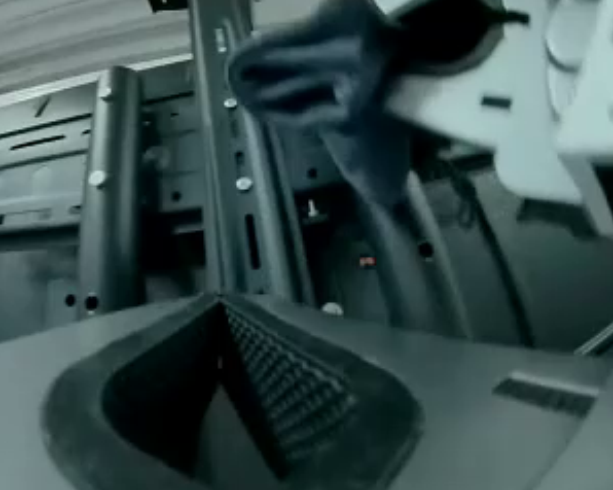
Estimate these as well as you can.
farther from lens, the surface at (391, 276) or the surface at (303, 363): The surface at (391, 276).
farther-by the surface at (484, 229) vs the surface at (492, 25): 25.3 cm.
depth to the surface at (346, 23): 8.9 cm.
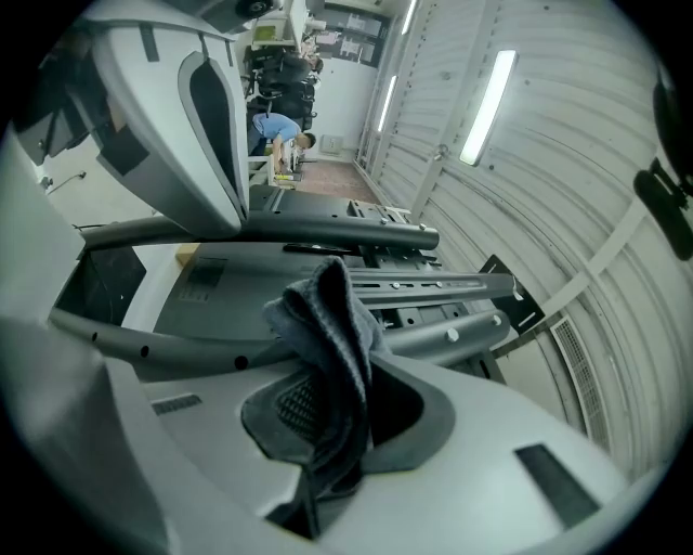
farther from lens, the surface at (413, 175) or the surface at (243, 279): The surface at (413, 175).
depth to the surface at (412, 168): 244.4 cm.
